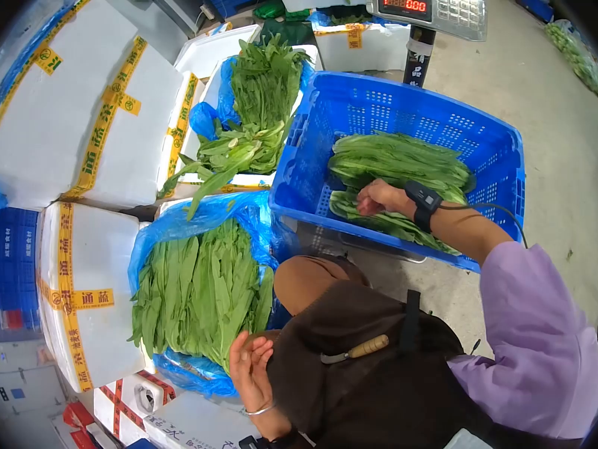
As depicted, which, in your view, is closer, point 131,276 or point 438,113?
point 438,113

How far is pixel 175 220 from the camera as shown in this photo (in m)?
0.609

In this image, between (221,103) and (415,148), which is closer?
(415,148)

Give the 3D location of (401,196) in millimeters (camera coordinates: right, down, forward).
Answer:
(199, -57, 416)

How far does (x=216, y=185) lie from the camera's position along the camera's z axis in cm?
65.2

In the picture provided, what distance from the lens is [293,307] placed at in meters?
0.417

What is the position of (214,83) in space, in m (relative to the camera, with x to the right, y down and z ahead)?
(-0.351, -0.603, 0.792)

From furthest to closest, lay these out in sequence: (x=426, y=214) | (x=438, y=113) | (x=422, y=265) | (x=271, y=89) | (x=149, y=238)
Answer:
(x=422, y=265)
(x=271, y=89)
(x=149, y=238)
(x=438, y=113)
(x=426, y=214)

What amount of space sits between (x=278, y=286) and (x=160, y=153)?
0.666m

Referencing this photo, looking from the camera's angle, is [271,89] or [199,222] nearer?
[199,222]

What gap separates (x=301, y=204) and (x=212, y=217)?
260mm

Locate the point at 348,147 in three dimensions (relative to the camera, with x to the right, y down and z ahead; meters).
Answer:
(0.160, -0.252, 0.707)

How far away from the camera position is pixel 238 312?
1.823 ft

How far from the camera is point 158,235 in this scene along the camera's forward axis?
0.575 m

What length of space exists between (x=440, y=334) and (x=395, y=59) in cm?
115.3

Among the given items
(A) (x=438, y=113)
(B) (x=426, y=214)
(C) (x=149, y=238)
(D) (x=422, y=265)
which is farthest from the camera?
(D) (x=422, y=265)

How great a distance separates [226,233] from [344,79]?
542 mm

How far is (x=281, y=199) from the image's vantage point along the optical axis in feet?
1.714

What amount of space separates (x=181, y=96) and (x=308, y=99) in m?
0.619

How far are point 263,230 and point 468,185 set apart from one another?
0.663 metres

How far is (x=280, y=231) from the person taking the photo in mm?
606

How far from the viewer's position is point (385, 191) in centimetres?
44.8

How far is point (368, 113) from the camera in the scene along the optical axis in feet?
2.031
